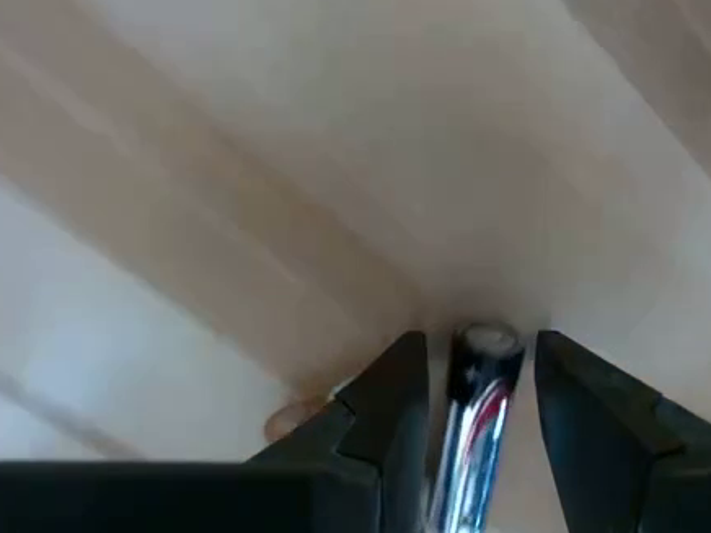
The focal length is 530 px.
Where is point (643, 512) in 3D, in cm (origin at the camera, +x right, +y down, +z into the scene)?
(3.5, 3.0, 6.1)

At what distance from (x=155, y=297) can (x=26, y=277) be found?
2.4 centimetres

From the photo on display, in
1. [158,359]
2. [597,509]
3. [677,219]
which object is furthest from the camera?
[158,359]

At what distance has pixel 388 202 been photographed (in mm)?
100

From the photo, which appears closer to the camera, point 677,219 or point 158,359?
point 677,219

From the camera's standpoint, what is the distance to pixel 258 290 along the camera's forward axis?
0.357ft

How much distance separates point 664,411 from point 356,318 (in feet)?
0.199

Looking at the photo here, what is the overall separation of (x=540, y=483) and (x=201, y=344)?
0.281ft

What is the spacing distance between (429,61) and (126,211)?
62mm

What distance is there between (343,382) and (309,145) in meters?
0.051

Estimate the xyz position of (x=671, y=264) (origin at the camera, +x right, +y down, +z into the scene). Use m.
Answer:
(0.064, 0.000, 0.100)

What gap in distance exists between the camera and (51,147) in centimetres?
10.1

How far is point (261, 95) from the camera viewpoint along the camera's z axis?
0.094 metres

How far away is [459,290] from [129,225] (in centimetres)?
6.4

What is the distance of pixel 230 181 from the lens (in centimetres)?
10.0

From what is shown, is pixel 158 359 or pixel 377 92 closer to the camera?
pixel 377 92

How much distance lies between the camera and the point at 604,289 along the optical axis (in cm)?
10.3

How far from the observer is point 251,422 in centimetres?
12.2

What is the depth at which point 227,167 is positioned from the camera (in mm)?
100

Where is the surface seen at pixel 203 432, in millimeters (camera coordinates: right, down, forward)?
(-34, 37, 124)

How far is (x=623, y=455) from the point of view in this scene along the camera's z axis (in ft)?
0.212

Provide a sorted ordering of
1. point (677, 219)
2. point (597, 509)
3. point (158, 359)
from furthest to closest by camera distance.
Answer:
point (158, 359)
point (677, 219)
point (597, 509)

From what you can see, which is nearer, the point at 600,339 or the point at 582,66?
the point at 582,66
